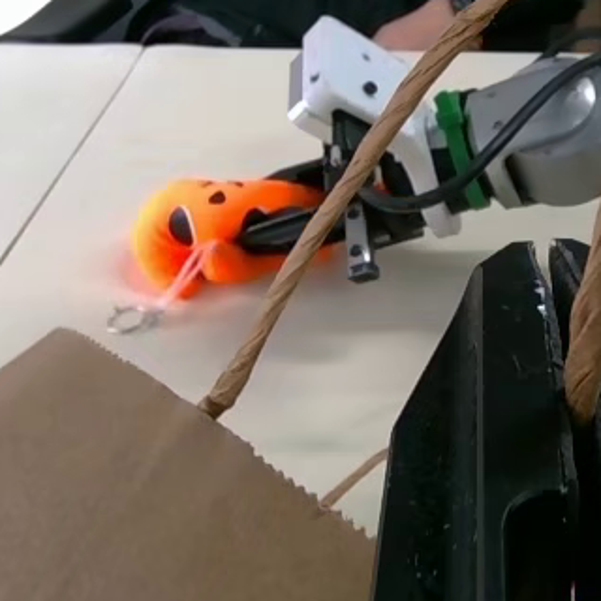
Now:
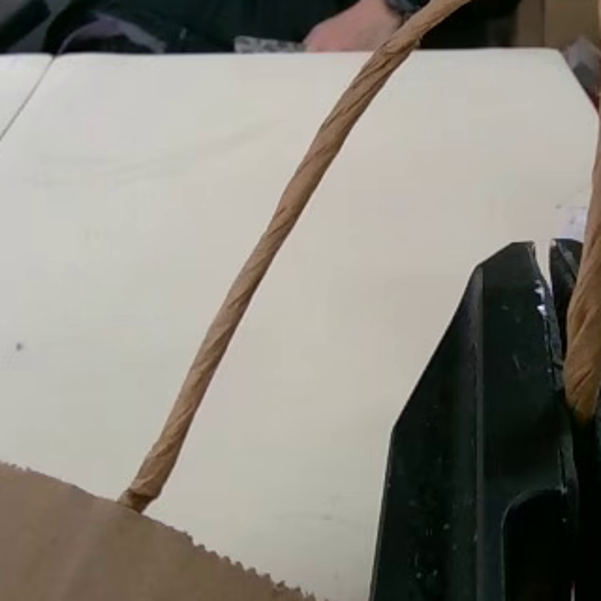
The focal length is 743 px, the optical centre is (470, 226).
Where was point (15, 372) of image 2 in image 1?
[114, 332]
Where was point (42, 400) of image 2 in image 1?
[138, 359]
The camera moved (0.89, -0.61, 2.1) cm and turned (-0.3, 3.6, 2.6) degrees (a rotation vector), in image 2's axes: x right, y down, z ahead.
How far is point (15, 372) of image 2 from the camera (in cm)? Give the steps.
Same point in image 1: (114, 332)
Lens distortion: too large to triangulate
Depth by eye ≈ 31.2 cm
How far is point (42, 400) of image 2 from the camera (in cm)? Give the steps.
Same point in image 1: (138, 359)
Lens distortion: too large to triangulate
Depth by eye ≈ 30.0 cm
